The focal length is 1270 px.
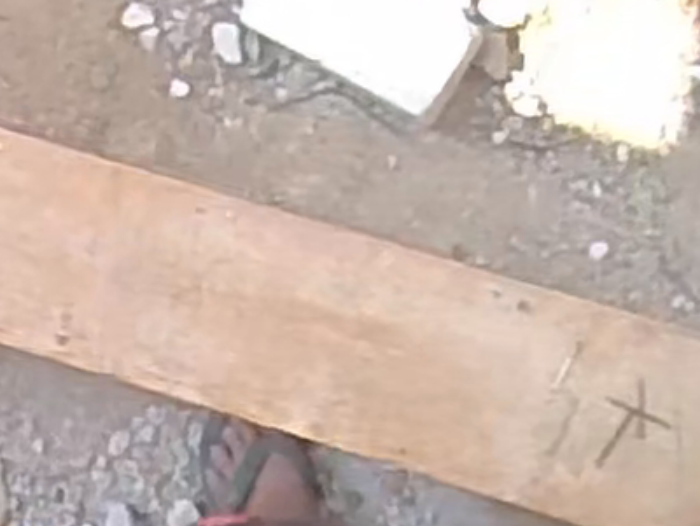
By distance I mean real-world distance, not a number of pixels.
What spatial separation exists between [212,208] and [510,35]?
1.032 ft

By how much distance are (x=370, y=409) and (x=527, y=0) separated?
392 millimetres

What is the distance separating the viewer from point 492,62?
1131 mm

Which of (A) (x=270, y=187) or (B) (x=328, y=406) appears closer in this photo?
(B) (x=328, y=406)

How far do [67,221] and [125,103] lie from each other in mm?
165

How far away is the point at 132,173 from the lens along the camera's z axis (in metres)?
1.037

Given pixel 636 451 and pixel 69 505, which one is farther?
pixel 69 505

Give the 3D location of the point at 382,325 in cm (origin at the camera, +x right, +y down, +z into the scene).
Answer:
(2.6, 5.1, 101.9)

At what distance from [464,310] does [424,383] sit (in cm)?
6.7

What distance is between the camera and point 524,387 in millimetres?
1015

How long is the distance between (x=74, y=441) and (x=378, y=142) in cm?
40.5

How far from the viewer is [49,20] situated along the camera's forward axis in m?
1.154

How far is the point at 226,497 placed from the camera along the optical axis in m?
1.164

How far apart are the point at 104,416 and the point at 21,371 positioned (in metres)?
0.089

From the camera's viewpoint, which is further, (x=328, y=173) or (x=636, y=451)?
(x=328, y=173)

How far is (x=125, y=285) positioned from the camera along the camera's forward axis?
1.052 metres

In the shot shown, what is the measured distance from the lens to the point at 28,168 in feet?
3.409

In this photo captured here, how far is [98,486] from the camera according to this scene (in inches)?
47.18

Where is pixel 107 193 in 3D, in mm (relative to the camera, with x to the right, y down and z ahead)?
(-200, -58, 1041)

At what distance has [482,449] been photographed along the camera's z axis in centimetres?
102.0

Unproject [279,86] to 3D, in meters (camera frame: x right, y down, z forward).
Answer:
(-0.065, -0.161, 1.164)
